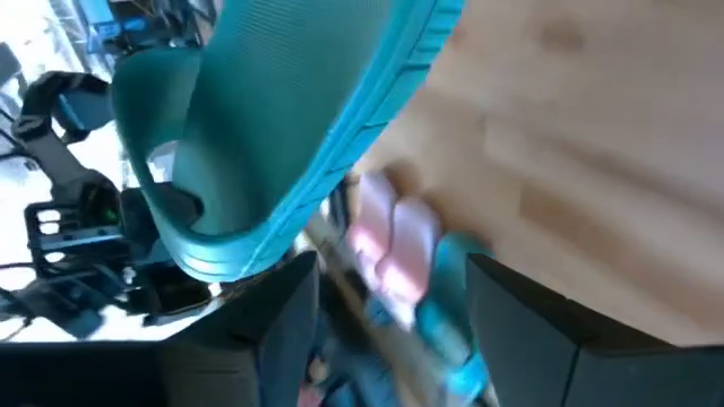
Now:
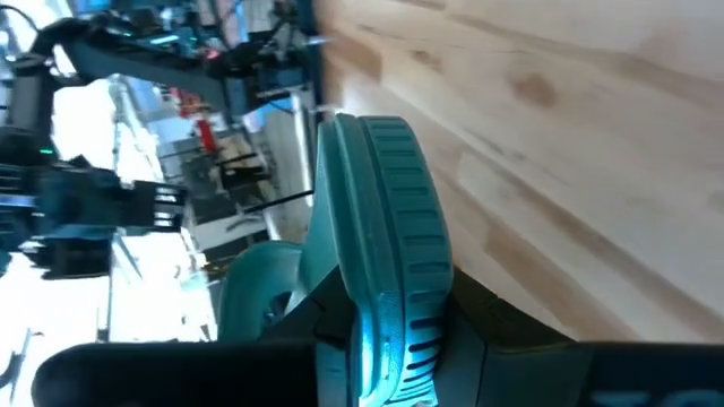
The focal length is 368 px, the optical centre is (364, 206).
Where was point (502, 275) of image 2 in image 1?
[539, 239]
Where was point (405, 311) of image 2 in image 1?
moved
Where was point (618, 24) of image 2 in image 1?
out of view
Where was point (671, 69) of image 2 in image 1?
out of view
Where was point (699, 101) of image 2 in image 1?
out of view
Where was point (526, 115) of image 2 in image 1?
[555, 66]
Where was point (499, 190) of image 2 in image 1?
[530, 150]
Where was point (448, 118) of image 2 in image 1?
[471, 88]
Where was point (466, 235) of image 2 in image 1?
[497, 206]
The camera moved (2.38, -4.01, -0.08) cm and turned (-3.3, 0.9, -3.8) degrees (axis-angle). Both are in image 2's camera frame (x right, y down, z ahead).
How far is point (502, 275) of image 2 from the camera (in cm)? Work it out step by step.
Match in image 1: (539, 239)
Lens distortion: small
Corrected for the turn = (539, 239) rotated by (3.3, -0.9, 3.8) degrees = (529, 229)
Shift in y = 229 - 275 = -46 px
Pixels from centre = 229 - 206 = 23 px
Depth = (focal length · move down - pixels from centre · move ahead) / shift = (368 · (-4.01) - 23 · (-0.08)) / (-46) = (-1475.68 - (-1.84)) / (-46) = -1473.84 / (-46) = 32.0 cm
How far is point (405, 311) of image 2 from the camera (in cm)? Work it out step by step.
Match in image 1: it moved, so can't triangulate
Estimated depth ≈ 7.8 cm
